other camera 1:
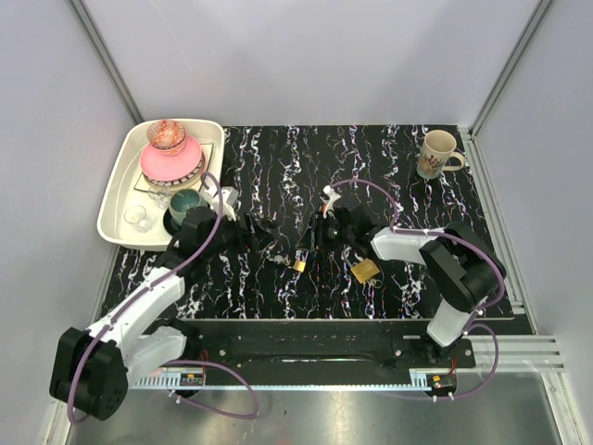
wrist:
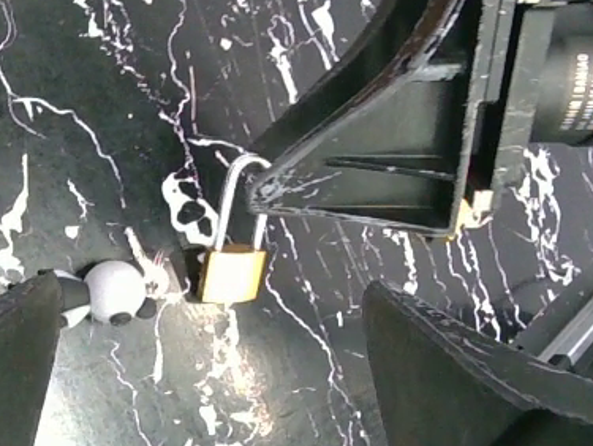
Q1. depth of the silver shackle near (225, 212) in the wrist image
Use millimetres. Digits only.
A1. 309

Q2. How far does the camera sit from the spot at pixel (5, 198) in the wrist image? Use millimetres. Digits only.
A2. 244

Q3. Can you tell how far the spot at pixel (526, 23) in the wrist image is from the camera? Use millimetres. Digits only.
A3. 214

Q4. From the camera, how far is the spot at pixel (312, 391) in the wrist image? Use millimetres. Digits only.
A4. 337

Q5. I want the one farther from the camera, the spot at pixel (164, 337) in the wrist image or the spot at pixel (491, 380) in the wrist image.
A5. spot at pixel (164, 337) in the wrist image

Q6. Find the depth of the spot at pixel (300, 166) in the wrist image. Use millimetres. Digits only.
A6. 244

